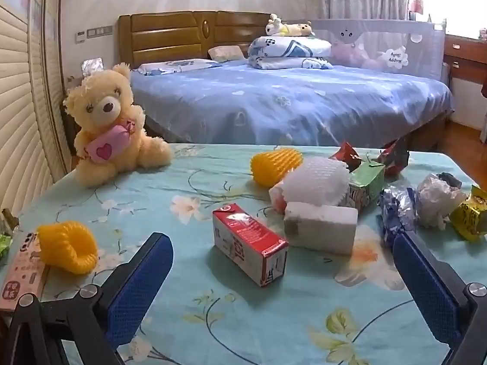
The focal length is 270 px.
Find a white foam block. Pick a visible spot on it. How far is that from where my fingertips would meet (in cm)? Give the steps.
Where the fingertips would meet: at (282, 228), depth ≈ 13.1 cm
White foam block: at (321, 227), depth ≈ 30.3 cm
Ahead = object depth - fingertip depth = 30.3 - 13.1 = 17.2 cm
Right of the fingertips ≈ 4.5 cm
Down from the fingertips ≈ 4.5 cm
Total distance = √(ahead² + right² + down²) = √(17.2² + 4.5² + 4.5²) = 18.3 cm
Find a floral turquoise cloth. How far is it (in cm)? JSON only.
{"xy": [280, 337], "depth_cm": 20.9}
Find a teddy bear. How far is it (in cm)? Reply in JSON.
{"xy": [109, 123], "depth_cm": 42.8}
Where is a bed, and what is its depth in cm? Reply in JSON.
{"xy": [289, 99], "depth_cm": 79.2}
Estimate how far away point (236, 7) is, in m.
2.38
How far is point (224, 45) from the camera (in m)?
2.36
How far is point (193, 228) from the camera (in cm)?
35.6
